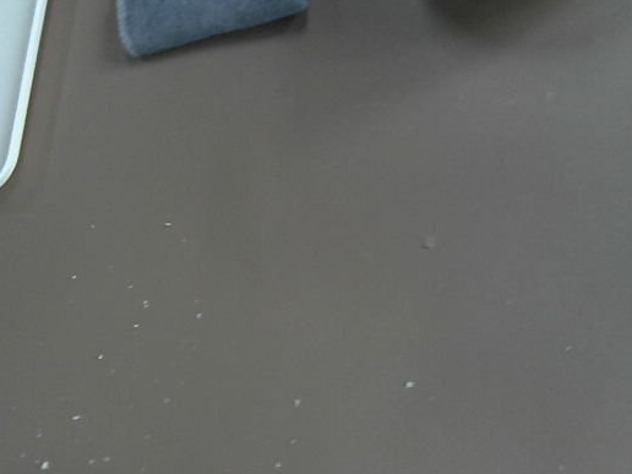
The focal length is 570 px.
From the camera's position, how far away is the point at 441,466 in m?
0.30

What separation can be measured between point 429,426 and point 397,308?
0.207ft

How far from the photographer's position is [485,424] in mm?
294

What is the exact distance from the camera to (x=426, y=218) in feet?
1.03

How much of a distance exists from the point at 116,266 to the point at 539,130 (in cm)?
26.0

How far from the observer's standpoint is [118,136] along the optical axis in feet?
1.19

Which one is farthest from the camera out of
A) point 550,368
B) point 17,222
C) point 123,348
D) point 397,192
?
point 17,222

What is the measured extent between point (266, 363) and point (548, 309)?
0.15 metres

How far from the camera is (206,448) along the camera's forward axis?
1.065ft

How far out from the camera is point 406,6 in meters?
0.33

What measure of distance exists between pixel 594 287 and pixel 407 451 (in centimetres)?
12.7

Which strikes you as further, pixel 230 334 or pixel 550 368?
pixel 230 334

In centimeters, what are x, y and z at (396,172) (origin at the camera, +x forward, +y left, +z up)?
(32.0, -4.5, 3.7)

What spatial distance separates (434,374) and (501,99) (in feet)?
0.50

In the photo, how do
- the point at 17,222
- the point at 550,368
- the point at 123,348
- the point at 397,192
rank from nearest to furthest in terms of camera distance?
the point at 550,368 → the point at 397,192 → the point at 123,348 → the point at 17,222

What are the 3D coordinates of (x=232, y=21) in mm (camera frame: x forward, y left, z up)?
(345, 52, 133)

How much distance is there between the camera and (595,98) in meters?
0.30

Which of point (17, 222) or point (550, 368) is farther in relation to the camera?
point (17, 222)

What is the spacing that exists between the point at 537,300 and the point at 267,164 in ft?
0.55

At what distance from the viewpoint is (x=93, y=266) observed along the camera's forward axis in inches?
14.01

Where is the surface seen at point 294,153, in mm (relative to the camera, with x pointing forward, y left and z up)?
(335, 13, 49)

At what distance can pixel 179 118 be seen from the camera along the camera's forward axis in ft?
1.17
